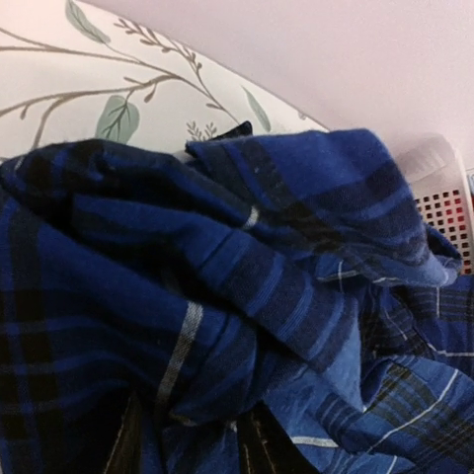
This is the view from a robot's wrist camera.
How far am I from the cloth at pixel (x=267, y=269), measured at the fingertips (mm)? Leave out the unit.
49
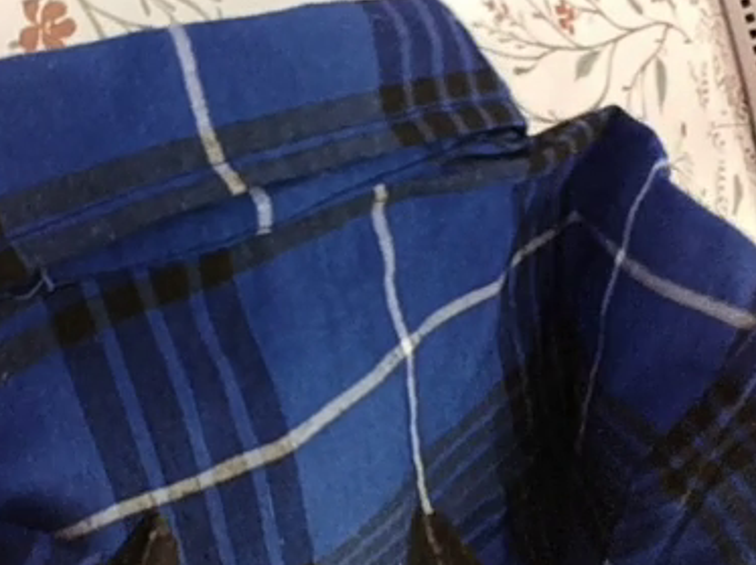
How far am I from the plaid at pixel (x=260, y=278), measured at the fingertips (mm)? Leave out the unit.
55
